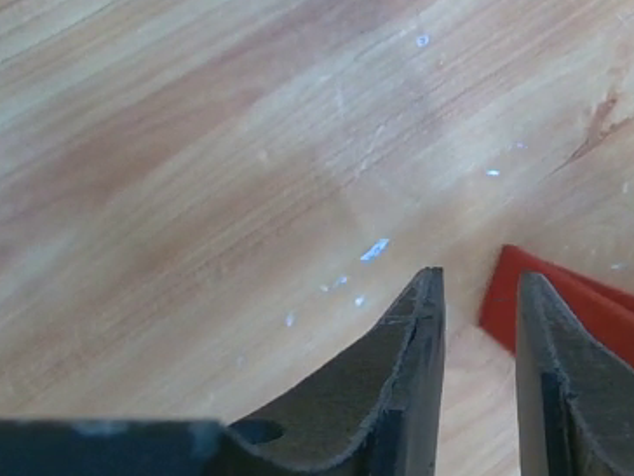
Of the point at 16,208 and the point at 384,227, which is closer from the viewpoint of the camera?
the point at 16,208

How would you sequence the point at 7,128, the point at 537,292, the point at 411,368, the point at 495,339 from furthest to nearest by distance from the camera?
the point at 495,339 > the point at 7,128 > the point at 537,292 > the point at 411,368

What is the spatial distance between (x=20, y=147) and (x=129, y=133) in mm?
21

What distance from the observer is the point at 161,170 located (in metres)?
0.175

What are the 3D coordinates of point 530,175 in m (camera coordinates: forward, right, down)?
(0.200, 0.058, -0.017)

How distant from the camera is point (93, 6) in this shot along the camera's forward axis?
0.535 feet

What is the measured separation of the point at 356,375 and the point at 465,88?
0.376 feet

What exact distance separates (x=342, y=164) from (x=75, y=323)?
6.8 centimetres

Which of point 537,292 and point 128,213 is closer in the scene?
point 537,292

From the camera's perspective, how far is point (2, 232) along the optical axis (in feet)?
0.559

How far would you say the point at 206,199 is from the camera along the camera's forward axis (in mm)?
179

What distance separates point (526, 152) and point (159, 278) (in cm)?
9.8

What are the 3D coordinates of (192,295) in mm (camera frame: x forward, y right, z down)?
(184, -27, 13)

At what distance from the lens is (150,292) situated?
182 millimetres

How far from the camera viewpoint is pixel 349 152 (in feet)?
0.607

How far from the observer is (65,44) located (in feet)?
0.537

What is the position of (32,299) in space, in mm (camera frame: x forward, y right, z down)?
(175, -58, 12)

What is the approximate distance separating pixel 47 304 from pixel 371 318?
0.242 feet

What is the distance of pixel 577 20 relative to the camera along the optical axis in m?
0.192

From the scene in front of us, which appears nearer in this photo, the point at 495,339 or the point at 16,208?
the point at 16,208

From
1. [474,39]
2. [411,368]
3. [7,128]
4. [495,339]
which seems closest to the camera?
[411,368]

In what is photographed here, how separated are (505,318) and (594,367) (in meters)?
0.112

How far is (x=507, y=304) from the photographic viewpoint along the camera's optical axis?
0.201m
